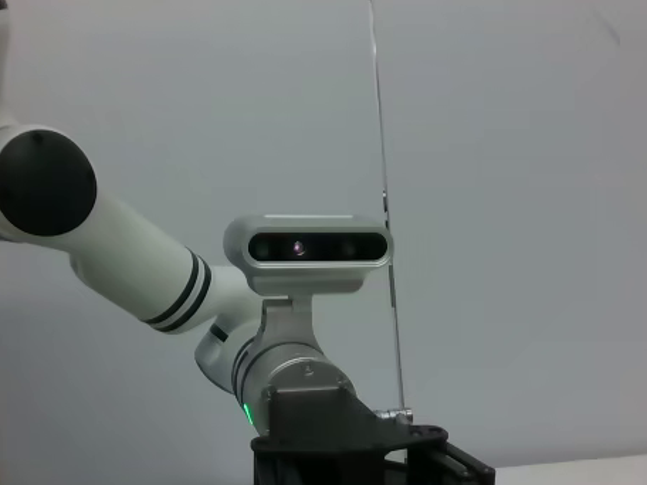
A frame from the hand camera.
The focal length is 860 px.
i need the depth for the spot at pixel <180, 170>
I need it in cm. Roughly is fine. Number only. 87
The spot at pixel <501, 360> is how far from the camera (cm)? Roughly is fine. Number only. 89
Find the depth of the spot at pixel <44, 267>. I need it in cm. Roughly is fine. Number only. 84
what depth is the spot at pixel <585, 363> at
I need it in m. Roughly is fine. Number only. 0.89
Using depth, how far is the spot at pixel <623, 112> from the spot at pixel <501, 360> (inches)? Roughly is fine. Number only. 11
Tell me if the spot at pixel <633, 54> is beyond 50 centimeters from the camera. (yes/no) yes
